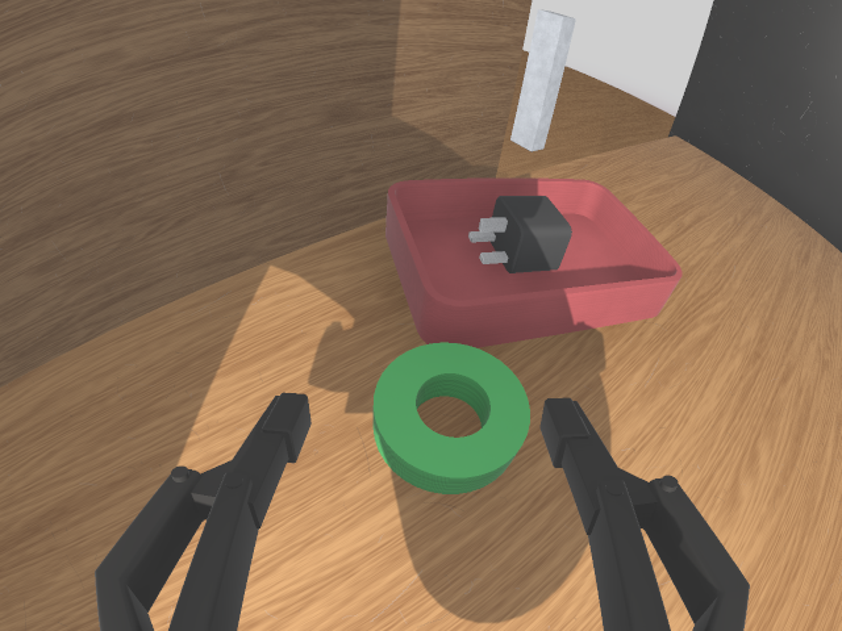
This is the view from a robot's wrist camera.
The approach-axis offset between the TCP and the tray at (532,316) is 0.095 m.
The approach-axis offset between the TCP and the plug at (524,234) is 0.133 m.
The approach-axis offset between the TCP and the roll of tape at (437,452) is 0.022 m.
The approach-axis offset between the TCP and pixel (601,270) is 0.166 m.
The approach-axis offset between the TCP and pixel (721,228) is 0.270 m.
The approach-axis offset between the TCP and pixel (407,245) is 0.117 m.
